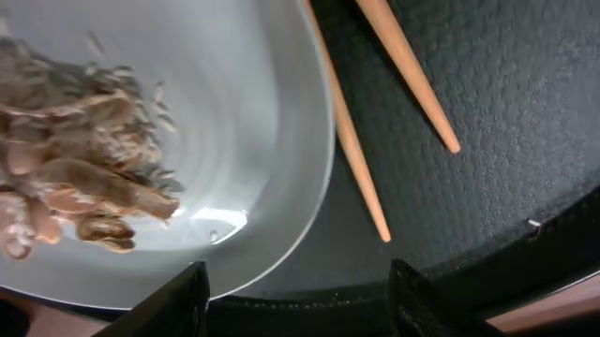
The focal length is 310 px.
**Question:** Must the jaws be moved left so they line up with the big round black tray located at (496, 149)?
**Answer:** no

**Question:** what in-plane offset gets the end effector aligned with the pale grey-green round plate located at (262, 103) in the wrist cam view
Roughly is fine. Say it as you would aloud.
**Answer:** left by thirteen millimetres, up by forty-four millimetres

**Question:** Where does the big round black tray located at (496, 149) lie vertically with respect to the gripper's line of approach, according to the wrist camera? Roughly is fine. Say it as you would aloud.
**Answer:** up by twenty-four millimetres

